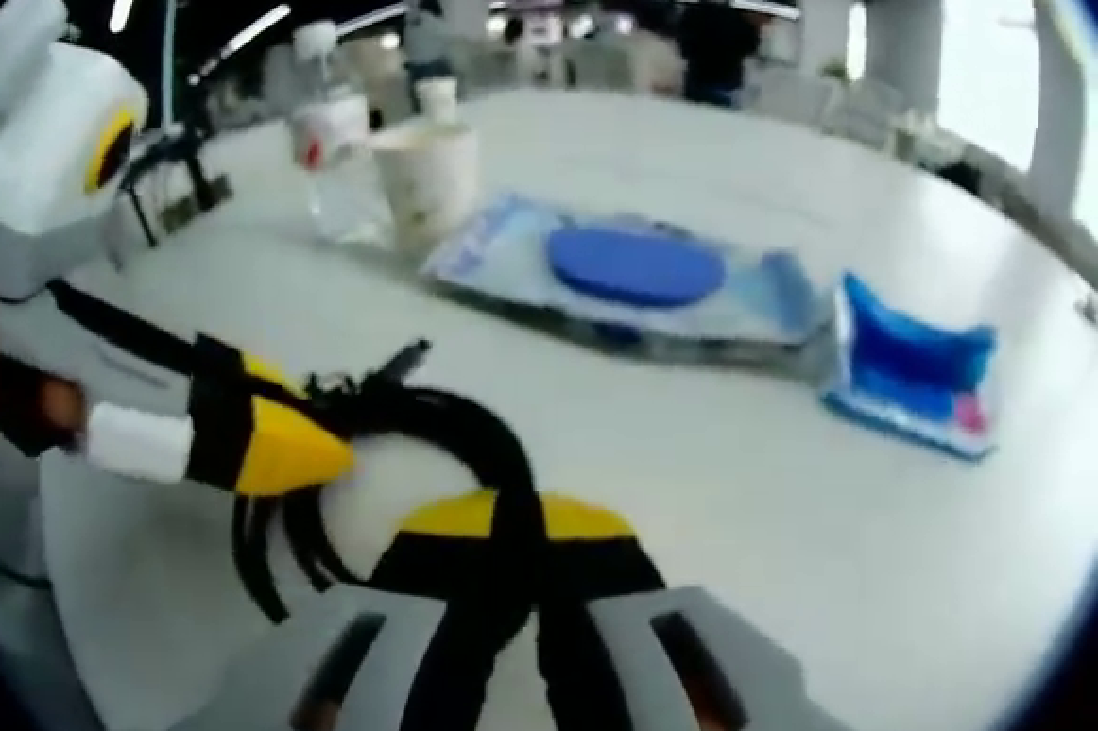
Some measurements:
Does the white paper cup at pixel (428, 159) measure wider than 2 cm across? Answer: yes
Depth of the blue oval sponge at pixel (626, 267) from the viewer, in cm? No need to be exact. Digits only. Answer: 21
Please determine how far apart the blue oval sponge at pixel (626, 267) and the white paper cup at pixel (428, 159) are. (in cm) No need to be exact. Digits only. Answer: 13
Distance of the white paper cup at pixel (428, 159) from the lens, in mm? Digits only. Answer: 213
